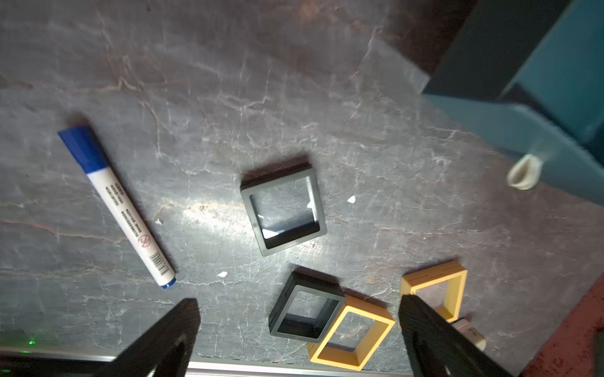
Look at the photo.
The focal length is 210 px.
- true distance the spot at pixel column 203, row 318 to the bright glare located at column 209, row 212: 0.122 metres
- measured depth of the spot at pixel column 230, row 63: 0.171 metres
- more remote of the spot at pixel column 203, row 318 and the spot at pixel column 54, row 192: The spot at pixel column 203, row 318
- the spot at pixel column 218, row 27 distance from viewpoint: 0.161 metres
